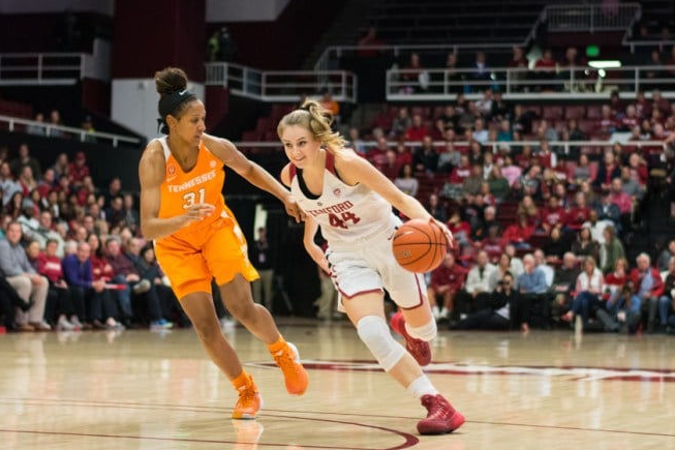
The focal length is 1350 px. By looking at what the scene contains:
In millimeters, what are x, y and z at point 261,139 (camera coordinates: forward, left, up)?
(26443, 1504, 1687)

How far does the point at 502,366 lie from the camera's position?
11.7 metres

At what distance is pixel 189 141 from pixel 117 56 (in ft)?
66.0

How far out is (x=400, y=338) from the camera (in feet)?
54.1

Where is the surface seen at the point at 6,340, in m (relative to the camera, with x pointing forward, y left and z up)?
(14.82, 3.65, -1.28)

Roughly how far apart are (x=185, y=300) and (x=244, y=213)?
17.3m

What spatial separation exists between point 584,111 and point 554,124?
2.58ft

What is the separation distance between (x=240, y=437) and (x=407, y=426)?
952 millimetres

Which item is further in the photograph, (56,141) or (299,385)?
(56,141)

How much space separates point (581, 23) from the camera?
29.1 meters

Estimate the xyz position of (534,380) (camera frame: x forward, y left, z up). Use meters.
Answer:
(10.05, -1.47, -1.15)

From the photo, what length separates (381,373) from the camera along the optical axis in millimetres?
10629

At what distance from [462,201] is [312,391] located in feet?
42.8

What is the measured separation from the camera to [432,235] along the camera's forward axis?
665 centimetres

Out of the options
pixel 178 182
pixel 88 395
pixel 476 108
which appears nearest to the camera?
pixel 178 182

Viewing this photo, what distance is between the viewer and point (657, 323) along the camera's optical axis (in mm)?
18691

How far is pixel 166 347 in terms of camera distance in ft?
47.6

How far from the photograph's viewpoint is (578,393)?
8855 mm

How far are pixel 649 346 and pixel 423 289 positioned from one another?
29.0ft

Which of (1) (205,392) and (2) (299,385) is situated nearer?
(2) (299,385)

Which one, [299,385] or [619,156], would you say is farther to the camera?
[619,156]

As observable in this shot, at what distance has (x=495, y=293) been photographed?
1957 centimetres

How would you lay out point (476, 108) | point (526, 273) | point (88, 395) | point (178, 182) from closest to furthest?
point (178, 182)
point (88, 395)
point (526, 273)
point (476, 108)
